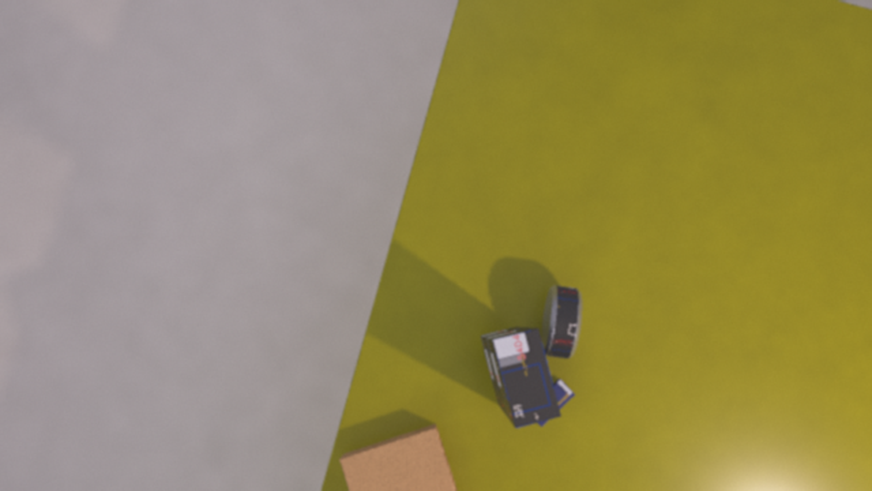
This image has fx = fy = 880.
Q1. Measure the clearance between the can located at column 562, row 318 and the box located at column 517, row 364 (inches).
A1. 0.8

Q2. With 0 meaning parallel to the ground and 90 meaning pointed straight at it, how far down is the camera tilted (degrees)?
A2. 85

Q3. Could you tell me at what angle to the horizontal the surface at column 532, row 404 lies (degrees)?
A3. 0

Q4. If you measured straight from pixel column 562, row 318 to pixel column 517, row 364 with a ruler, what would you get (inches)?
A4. 6.9

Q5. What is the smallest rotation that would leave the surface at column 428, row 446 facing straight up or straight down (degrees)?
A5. 0

